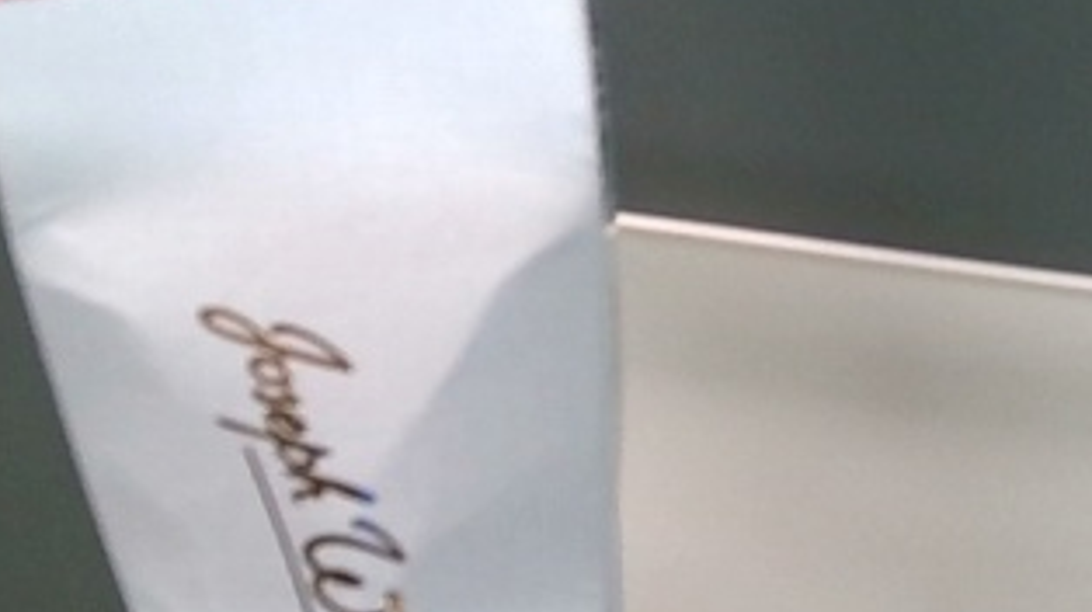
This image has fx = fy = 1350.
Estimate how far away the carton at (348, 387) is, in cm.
8.7
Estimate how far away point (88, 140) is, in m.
0.079
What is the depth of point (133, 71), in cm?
7.8
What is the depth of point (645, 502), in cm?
46.5
